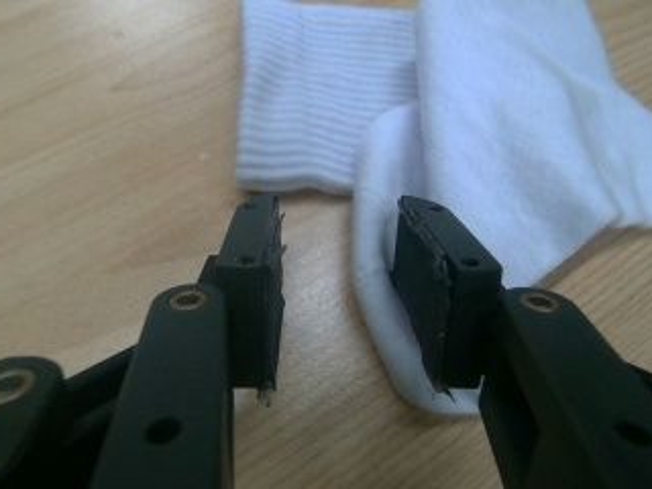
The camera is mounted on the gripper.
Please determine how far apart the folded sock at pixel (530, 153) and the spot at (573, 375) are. 7.3 cm
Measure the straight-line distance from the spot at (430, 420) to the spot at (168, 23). 14.5 cm
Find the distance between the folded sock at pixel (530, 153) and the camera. 11.7 cm
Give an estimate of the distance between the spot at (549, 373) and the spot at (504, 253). 4.9 cm
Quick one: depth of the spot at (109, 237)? 11.6 cm
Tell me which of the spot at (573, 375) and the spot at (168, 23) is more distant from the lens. the spot at (168, 23)
